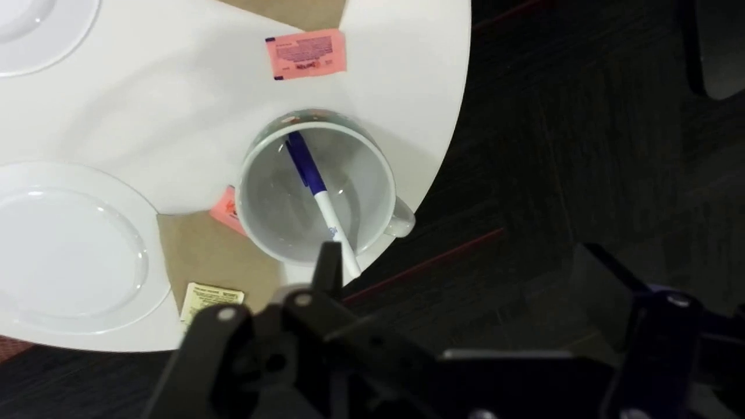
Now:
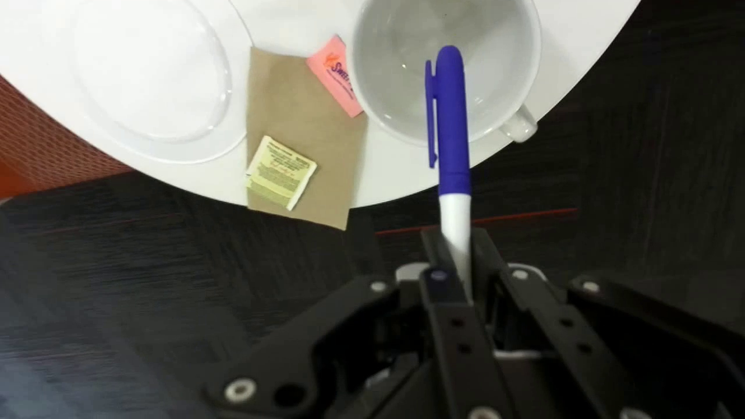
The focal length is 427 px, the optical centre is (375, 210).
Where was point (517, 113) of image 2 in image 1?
[394, 215]
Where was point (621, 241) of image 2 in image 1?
[550, 244]
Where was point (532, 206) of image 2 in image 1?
[464, 237]
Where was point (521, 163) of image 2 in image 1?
[443, 202]
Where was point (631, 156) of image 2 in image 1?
[532, 170]
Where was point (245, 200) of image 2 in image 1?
hidden
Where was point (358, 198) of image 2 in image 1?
hidden
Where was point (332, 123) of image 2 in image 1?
[248, 254]
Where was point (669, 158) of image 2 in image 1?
[563, 163]
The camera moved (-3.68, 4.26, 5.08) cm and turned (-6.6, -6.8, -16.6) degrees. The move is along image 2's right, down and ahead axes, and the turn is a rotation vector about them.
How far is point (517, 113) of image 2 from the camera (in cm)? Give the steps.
In image 1: (394, 215)
Lens distortion: small
With the camera's turn undone = (394, 215) rotated by (6.6, 6.8, 16.6) degrees = (450, 179)
Disparity in x = 450 - 517 = -67 px
Pixels from centre = 450 - 375 = 75 px
Depth = (focal length * move right - pixels from centre * move ahead) / disparity = (427 * (-3.68) - 75 * 5.08) / (-67) = (-1571.36 - 381) / (-67) = -1952.36 / (-67) = 29.1 cm
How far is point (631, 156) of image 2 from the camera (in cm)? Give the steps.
In image 1: (532, 170)
Lens distortion: small
With the camera's turn undone = (532, 170) rotated by (6.6, 6.8, 16.6) degrees = (607, 174)
Disparity in x = 607 - 631 = -24 px
Pixels from centre = 607 - 375 = 232 px
Depth = (focal length * move right - pixels from centre * move ahead) / disparity = (427 * (-3.68) - 232 * 5.08) / (-24) = (-1571.36 - 1178.56) / (-24) = -2749.92 / (-24) = 114.6 cm
